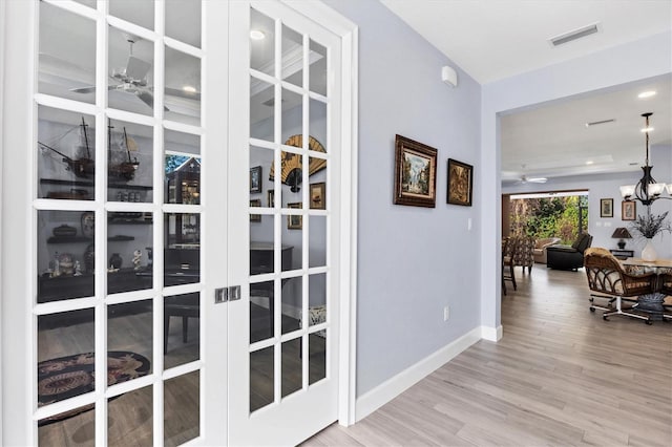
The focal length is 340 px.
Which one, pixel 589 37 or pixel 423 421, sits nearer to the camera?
pixel 423 421

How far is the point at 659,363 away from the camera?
2982mm

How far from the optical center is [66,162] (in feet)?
3.79

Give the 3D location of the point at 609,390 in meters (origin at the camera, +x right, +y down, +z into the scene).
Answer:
(2.01, 1.23, 2.49)

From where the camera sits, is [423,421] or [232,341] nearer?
[232,341]

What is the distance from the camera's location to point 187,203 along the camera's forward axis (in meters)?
1.43

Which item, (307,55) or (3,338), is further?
(307,55)

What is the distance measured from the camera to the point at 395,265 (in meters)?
2.42

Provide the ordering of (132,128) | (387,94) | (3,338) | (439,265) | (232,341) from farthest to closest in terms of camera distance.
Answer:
(439,265) > (387,94) > (232,341) > (132,128) > (3,338)

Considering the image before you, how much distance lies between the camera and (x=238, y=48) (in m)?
1.56

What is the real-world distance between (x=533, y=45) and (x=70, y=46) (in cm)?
315

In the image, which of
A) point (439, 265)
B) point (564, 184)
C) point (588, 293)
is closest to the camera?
point (439, 265)

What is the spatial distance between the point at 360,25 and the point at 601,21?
5.95 feet

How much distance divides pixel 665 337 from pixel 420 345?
310cm

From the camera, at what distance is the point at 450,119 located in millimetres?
3072

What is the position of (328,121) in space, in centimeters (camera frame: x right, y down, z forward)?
(-5, -60, 199)

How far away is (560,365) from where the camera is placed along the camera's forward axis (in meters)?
2.94

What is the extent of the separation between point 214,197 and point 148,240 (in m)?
0.31

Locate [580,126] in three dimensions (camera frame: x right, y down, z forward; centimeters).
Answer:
(375, -149, 521)

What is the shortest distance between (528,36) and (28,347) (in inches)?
137

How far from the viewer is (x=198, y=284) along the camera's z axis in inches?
56.9

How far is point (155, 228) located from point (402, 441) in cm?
173

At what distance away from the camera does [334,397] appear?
2047 mm
